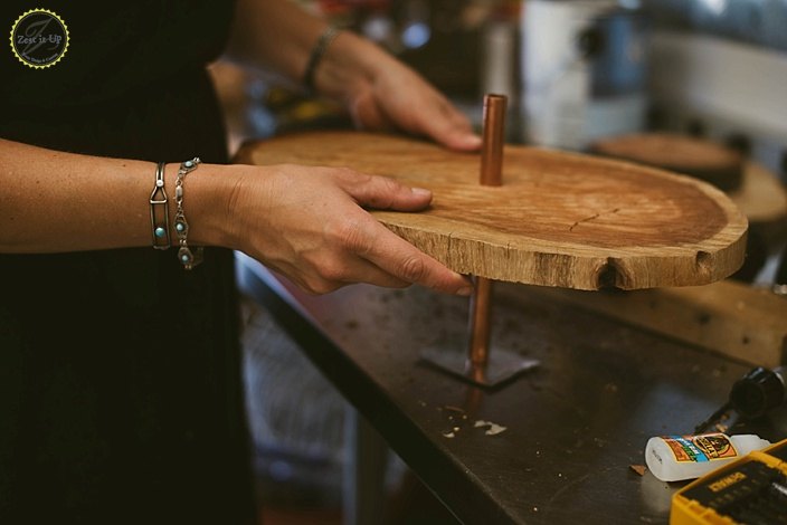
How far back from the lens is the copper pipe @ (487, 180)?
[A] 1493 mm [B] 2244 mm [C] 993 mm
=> [C]
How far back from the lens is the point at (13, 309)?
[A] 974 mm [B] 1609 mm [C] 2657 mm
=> [A]
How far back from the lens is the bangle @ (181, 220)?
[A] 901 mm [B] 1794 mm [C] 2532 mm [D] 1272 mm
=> [A]
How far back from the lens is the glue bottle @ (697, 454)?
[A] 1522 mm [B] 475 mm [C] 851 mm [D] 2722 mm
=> [C]
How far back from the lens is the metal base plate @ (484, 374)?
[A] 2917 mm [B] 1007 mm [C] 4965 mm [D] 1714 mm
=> [B]
